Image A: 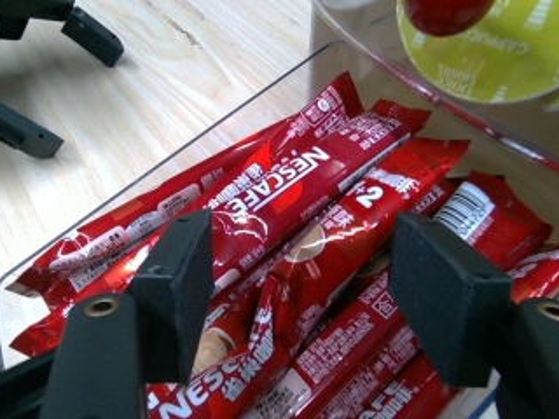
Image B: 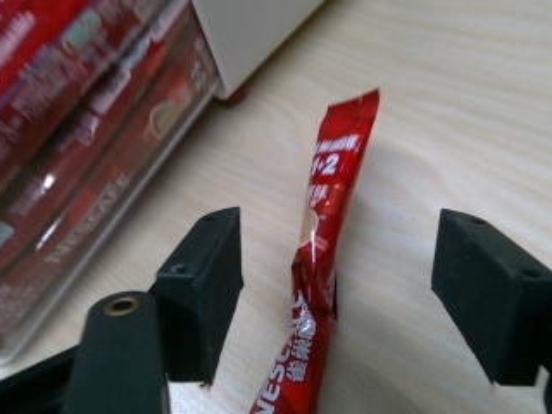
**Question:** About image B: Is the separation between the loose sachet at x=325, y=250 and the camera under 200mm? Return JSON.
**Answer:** {"answer": true}

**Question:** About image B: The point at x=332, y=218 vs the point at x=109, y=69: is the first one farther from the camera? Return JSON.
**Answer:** {"answer": false}

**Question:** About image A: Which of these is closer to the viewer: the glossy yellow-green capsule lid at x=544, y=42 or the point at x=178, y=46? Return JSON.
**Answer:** {"answer": "glossy yellow-green capsule lid at x=544, y=42"}

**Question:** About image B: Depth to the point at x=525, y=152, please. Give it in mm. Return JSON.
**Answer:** {"answer_mm": 146}

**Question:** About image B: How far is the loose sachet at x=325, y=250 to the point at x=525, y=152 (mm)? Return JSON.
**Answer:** {"answer_mm": 109}

